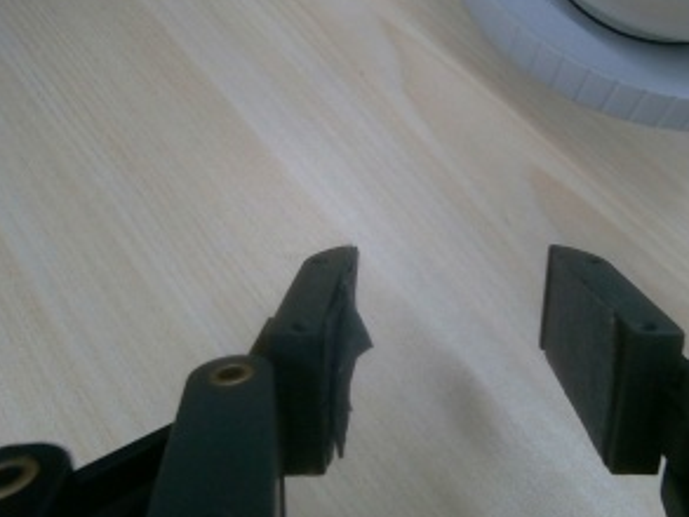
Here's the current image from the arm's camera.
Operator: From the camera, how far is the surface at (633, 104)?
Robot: about 6.6 inches
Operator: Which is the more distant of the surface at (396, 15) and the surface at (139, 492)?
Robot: the surface at (396, 15)
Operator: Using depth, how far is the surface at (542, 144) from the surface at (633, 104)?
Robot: about 1.4 inches
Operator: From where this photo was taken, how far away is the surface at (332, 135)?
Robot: about 6.9 inches
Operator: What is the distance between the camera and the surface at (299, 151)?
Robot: about 6.9 inches
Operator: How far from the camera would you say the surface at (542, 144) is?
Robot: about 6.8 inches
